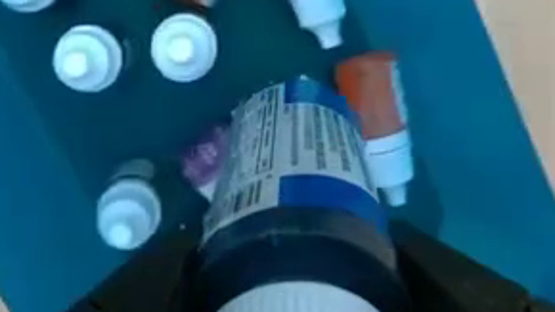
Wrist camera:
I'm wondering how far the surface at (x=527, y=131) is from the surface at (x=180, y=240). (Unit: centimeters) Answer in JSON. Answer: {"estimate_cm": 16}
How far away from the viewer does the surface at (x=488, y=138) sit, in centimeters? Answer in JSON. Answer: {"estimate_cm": 22}
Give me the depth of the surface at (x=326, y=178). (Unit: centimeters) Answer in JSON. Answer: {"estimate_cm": 9}
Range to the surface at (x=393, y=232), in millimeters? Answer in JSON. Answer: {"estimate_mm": 100}
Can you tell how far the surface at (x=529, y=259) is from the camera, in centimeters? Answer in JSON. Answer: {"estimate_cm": 23}
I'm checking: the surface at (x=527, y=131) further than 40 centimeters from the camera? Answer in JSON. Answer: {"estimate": false}
